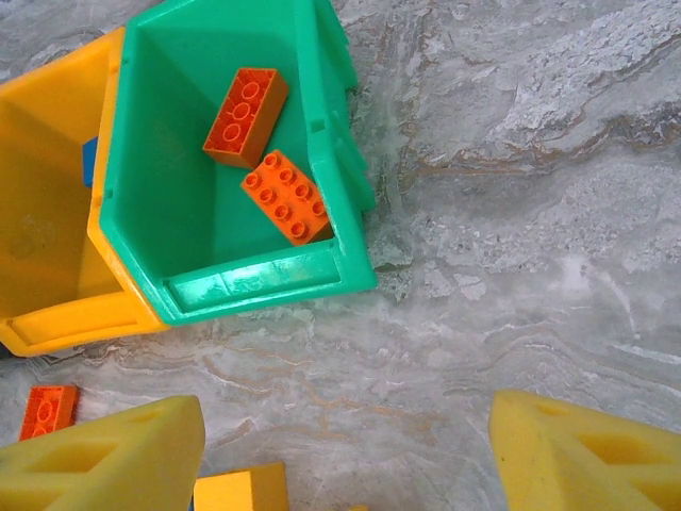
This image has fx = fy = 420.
How far does the green bin @ (x=255, y=282) lie from the point of view of this shot? Report lengths in cm.

about 20.5 cm

What's the distance from my viewpoint to the yellow brick @ (x=239, y=490)? Report lengths in cm.

about 18.4 cm

Need depth of the surface at (x=225, y=99) from the camera. Report lengths in cm.

about 27.4 cm

The surface at (x=95, y=274) is how far from the camera? Report lengths in cm.

about 30.1 cm

